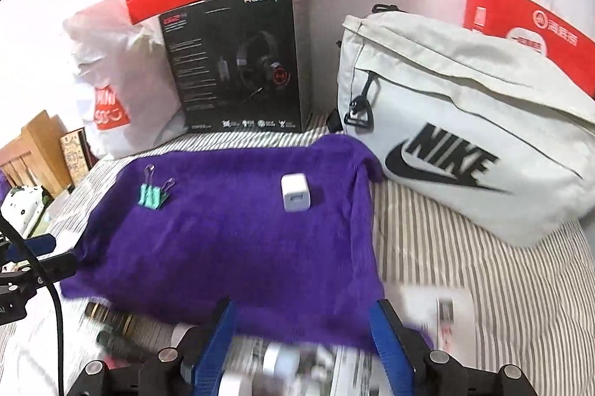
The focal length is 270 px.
After the wrist spins the camera 180 degrees about its viewing axis, where does the white Nike bag at (471, 119) appear, right or left?
1) right 2) left
-> 2)
Suppose the image is mirrored so that its left and right trade places. Is the white Nike bag at (471, 119) then on the right or left side?
1) right 2) left
-> 2)
